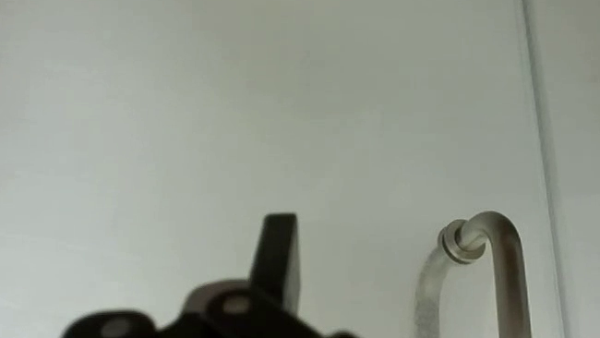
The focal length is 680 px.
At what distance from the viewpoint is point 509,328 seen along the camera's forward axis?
0.387 metres

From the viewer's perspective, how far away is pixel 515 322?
0.387m

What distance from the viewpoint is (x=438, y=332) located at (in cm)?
49.8

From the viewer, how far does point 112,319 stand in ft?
0.367

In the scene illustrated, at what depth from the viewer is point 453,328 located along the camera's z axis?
50.6cm

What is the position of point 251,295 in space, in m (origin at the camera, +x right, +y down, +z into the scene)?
(-0.008, 0.022, 0.120)

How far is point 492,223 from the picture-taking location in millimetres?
432

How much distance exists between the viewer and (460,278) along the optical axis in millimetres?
516

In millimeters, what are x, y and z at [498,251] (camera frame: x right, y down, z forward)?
(124, 52, 416)

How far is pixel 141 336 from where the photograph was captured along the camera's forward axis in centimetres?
11.0

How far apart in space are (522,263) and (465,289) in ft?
0.369

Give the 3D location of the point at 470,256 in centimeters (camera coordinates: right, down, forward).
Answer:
(12.0, 6.2, 46.8)

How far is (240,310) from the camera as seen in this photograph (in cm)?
11.6
